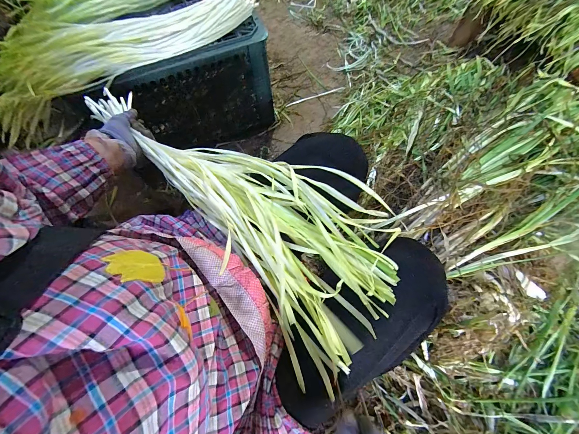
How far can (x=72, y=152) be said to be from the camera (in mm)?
384

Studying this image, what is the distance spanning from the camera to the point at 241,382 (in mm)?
268

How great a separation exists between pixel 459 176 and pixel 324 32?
957mm

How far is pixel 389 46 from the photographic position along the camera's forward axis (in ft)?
3.394

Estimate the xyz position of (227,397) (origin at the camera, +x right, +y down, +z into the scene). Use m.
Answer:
(-0.061, 0.180, 0.255)

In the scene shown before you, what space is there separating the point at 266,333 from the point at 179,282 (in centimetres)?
12.6

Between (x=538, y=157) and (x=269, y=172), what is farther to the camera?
(x=538, y=157)

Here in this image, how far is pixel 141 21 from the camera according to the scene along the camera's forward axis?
22.40 inches

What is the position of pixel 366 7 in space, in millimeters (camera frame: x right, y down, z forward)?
(339, -920, 1127)

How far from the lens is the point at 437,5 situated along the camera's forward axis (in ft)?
3.638

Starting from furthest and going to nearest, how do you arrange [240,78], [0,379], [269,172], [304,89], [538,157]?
[304,89], [240,78], [538,157], [269,172], [0,379]

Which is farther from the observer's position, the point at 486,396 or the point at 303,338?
the point at 486,396

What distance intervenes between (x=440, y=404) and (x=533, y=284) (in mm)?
304

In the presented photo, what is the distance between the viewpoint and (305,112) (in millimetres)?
929

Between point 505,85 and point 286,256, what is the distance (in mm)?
600

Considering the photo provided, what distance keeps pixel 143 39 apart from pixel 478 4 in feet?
3.196

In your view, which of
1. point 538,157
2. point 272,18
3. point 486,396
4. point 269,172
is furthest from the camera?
point 272,18

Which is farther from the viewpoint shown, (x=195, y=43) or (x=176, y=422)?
(x=195, y=43)

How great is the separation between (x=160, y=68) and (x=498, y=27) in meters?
0.986

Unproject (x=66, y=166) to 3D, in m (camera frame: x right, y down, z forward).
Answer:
(-0.326, -0.074, 0.375)

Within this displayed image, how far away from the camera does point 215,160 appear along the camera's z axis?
1.405ft

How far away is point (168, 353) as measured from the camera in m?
0.181

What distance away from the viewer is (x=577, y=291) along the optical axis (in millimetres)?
621
